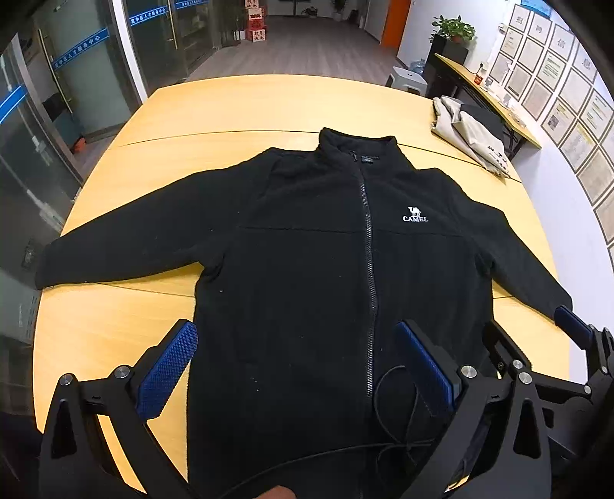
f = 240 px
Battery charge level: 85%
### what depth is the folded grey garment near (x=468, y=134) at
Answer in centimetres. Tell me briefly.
It's 45.2 centimetres away.

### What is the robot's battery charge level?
85%

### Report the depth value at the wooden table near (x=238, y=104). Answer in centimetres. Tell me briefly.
Estimated at 53.0 centimetres.

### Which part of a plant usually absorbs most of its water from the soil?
The roots usually absorb most of a plant's water from the soil.

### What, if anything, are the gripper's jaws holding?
The jaws are open and don't appear to be holding anything.

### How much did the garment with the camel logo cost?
Can't tell from the photo

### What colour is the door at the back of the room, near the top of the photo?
Orange

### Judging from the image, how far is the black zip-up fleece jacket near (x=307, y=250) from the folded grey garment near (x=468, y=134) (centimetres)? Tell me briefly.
Close to 56.7 centimetres.

